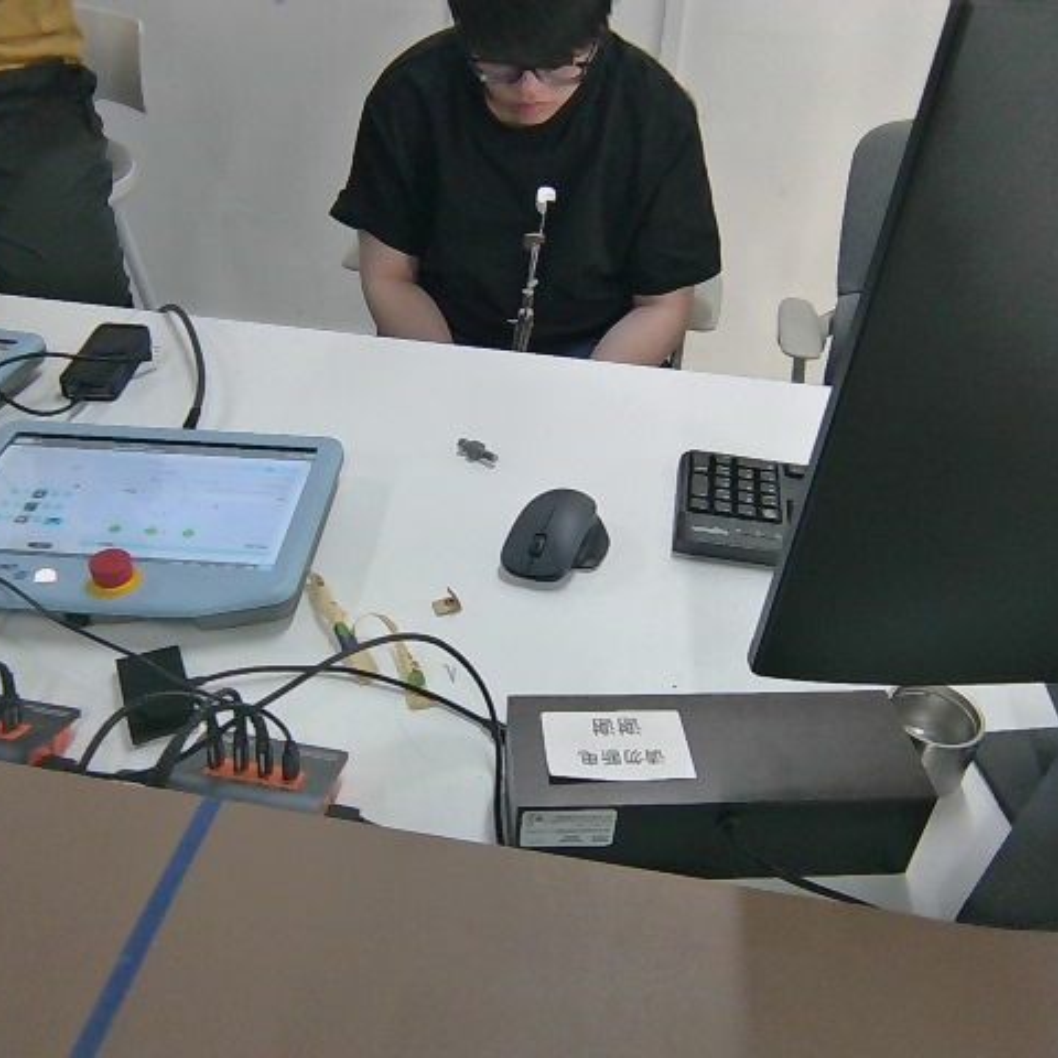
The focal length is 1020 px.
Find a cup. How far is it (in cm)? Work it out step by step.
Pixel: (944, 726)
Endpoints: (918, 744), (979, 713)
Span in the image = sqrt((979 - 918)^2 + (744 - 713)^2) = 68 px
Physical span ≈ 3.9 cm
Distance = focal length * physical span / span in the image = 1020 * 3.9 / 68 = 58.5 cm
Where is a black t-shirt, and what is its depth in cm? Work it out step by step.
Pixel: (444, 181)
Endpoints: (345, 188), (708, 193)
Span in the image = sqrt((708 - 345)^2 + (193 - 188)^2) = 363 px
Physical span ≈ 49.8 cm
Distance = focal length * physical span / span in the image = 1020 * 49.8 / 363 = 139.9 cm
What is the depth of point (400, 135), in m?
1.330
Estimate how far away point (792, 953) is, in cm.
43.4
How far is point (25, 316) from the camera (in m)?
1.061
